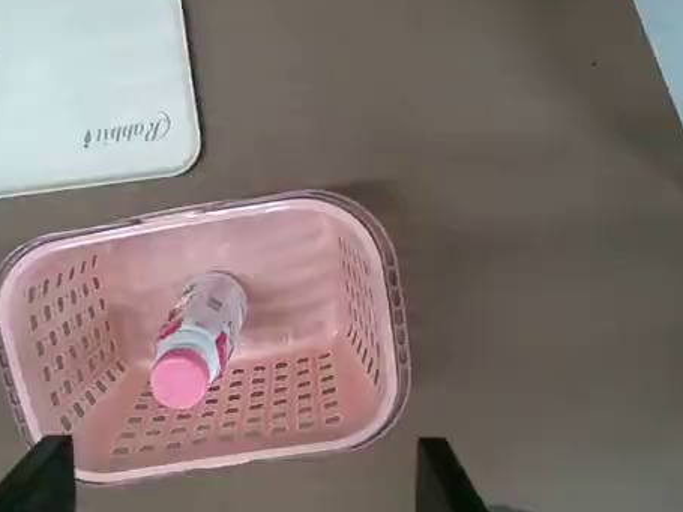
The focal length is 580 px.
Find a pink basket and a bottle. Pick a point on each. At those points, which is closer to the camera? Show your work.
Pink basket: at (312, 383), depth ≈ 53.1 cm
Bottle: at (198, 332), depth ≈ 42.5 cm
Depths: 42.5 < 53.1
Closer to the camera: bottle
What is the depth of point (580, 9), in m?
0.534
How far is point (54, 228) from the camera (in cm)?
58.3
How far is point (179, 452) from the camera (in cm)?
46.4
